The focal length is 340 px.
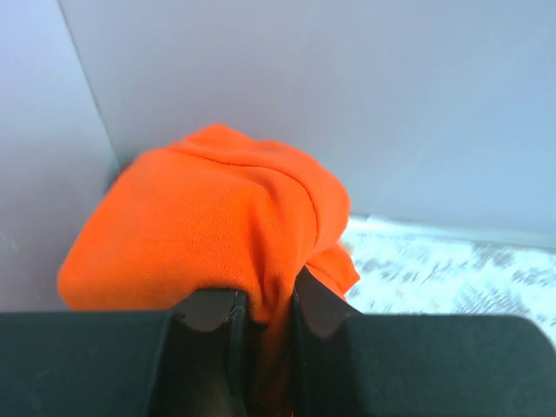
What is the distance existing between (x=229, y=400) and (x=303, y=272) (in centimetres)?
4.8

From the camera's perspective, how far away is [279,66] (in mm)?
307

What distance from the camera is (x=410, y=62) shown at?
298mm

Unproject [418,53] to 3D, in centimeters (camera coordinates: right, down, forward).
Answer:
(12.6, -13.6, 29.0)

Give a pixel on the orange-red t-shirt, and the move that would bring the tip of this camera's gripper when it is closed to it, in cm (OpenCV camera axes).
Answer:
[208,226], offset (-1.7, -1.4, -5.0)

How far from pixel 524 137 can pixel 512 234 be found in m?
0.288

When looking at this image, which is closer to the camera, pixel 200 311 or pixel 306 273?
pixel 200 311

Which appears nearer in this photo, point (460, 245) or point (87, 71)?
point (87, 71)

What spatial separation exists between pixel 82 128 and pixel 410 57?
0.309m

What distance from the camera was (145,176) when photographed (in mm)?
125

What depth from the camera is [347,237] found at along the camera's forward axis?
534 mm

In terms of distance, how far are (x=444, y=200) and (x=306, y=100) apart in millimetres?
299

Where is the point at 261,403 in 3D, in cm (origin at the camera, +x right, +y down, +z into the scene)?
(-0.3, 5.4, 9.5)

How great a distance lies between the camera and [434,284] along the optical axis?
52.8 centimetres

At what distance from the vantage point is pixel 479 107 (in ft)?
1.128

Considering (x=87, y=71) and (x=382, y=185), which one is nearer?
(x=87, y=71)

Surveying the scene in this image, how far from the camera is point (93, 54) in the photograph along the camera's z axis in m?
0.298

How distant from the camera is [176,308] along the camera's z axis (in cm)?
7.9
